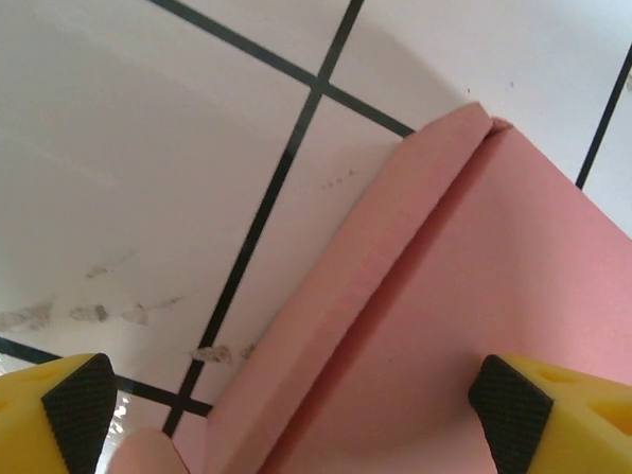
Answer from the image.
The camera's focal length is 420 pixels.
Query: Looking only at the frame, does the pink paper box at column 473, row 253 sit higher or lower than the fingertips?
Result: higher
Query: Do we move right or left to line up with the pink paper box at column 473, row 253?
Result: right
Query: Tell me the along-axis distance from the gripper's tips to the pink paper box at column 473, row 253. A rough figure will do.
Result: approximately 1 cm
